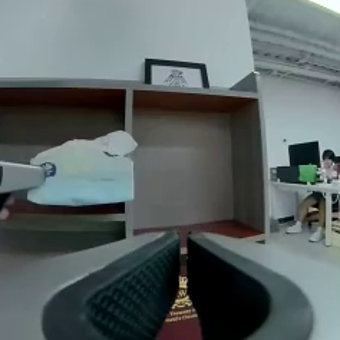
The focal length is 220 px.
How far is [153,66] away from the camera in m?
0.462

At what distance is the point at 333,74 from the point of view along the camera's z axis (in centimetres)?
326.2

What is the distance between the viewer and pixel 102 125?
46.1 cm

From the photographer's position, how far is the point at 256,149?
0.411m

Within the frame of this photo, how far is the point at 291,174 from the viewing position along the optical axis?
2889mm

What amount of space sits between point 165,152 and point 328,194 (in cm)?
264.1

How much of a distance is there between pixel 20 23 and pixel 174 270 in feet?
2.072

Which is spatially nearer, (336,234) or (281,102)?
(336,234)

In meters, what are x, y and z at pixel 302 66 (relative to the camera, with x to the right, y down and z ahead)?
(2.388, -1.805, 3.190)

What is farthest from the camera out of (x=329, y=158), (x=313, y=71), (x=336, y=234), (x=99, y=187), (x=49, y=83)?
(x=313, y=71)

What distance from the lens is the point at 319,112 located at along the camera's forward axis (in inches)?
139.30

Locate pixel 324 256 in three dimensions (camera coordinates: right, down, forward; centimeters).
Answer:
(170.7, 104.2, 208.7)

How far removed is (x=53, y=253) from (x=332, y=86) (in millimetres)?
5155

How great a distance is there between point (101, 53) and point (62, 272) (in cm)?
50.3

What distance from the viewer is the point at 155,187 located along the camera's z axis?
48.0cm

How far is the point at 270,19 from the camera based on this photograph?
2.098 m

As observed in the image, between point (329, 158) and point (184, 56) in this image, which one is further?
point (329, 158)

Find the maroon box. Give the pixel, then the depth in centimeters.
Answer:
[174,330], 40.8 centimeters
